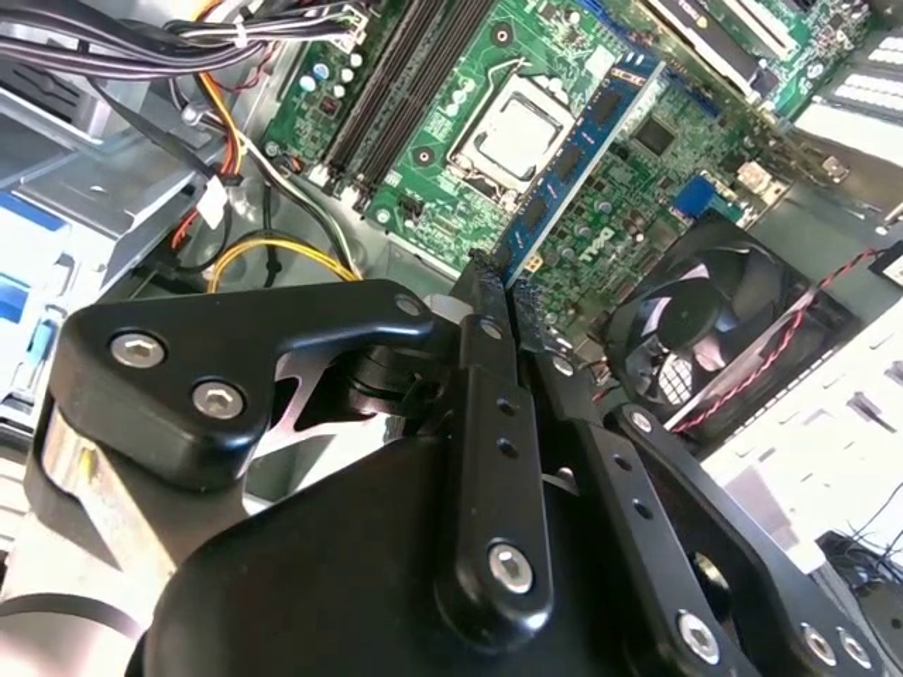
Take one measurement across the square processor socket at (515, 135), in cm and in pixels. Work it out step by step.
Actual span ≈ 5.5 cm
Edge pixels: (486, 178), (546, 92)
Apparent span = sqrt((546 - 486)^2 + (178 - 92)^2) = 105 px
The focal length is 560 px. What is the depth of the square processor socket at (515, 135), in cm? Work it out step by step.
Depth = focal length * actual span / apparent span = 560 * 5.5 / 105 = 29.3 cm
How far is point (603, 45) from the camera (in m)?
0.293
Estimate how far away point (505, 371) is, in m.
0.106
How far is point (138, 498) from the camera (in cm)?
6.7
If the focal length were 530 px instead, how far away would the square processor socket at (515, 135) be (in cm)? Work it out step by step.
Depth = focal length * actual span / apparent span = 530 * 5.5 / 105 = 27.8 cm
